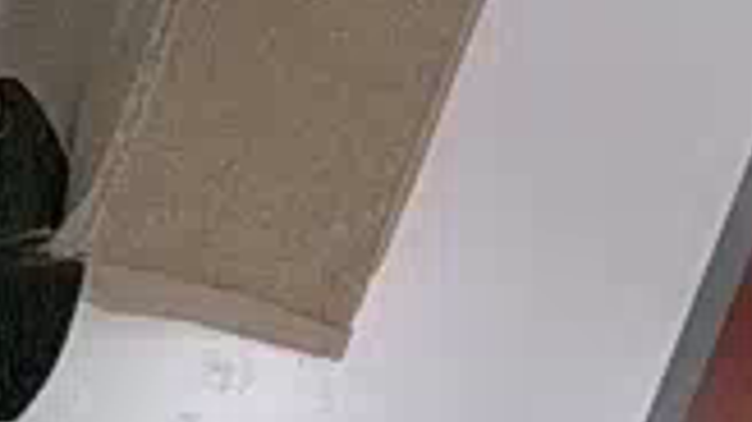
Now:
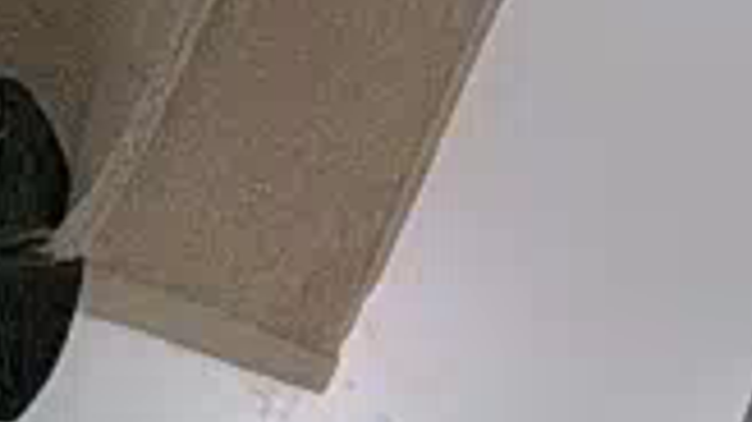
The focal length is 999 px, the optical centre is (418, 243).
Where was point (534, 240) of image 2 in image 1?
[466, 229]
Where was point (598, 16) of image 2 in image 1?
[529, 25]
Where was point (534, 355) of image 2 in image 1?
[465, 333]
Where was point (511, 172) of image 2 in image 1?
[447, 167]
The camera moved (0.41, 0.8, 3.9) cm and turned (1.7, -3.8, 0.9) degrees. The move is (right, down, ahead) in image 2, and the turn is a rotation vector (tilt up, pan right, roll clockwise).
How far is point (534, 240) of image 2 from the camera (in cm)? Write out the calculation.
In image 1: (466, 229)
Lens distortion: small
With the camera's turn undone = (466, 229) rotated by (-1.7, 3.8, -0.9) degrees = (533, 257)
Disparity in y = 257 − 240 = 17 px
Pixels from centre = 257 − 243 = 14 px
Depth = (focal length × move down − pixels from centre × move ahead) ÷ disparity = (999 × 0.8 − 14 × 3.9) ÷ 17 = (799.2 − 54.6) ÷ 17 = 744.6 ÷ 17 = 43.8 cm
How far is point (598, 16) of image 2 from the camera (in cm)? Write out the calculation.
In image 1: (529, 25)
Lens distortion: small
With the camera's turn undone = (529, 25) rotated by (-1.7, 3.8, -0.9) degrees = (593, 52)
Disparity in y = 52 − 16 = 36 px
Pixels from centre = 52 − 243 = -191 px
Depth = (focal length × move down − pixels from centre × move ahead) ÷ disparity = (999 × 0.8 − (-191) × 3.9) ÷ 36 = (799.2 − (-744.9)) ÷ 36 = 1544.1 ÷ 36 = 42.9 cm
